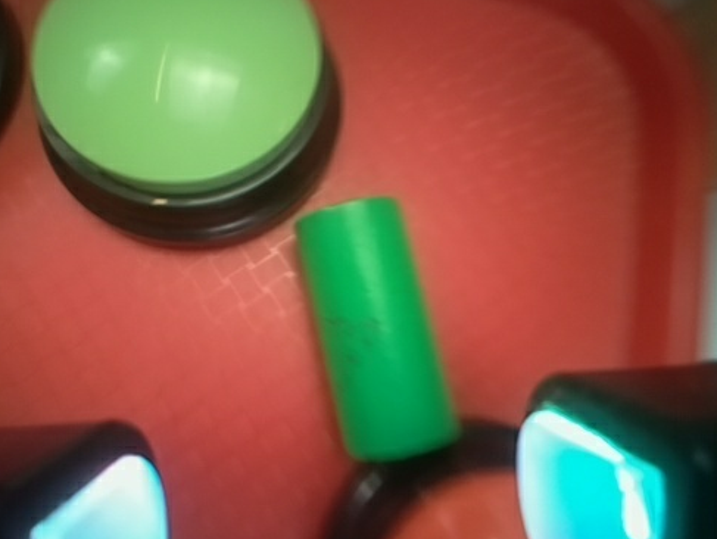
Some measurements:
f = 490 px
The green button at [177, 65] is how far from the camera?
Its depth is about 11 centimeters.
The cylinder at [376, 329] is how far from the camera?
Its depth is about 12 centimeters.
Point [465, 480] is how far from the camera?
Its depth is about 11 centimeters.
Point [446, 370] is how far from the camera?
Its depth is about 15 centimeters.
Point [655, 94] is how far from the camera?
Its depth is about 17 centimeters.
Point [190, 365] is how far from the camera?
Its depth is about 14 centimeters.
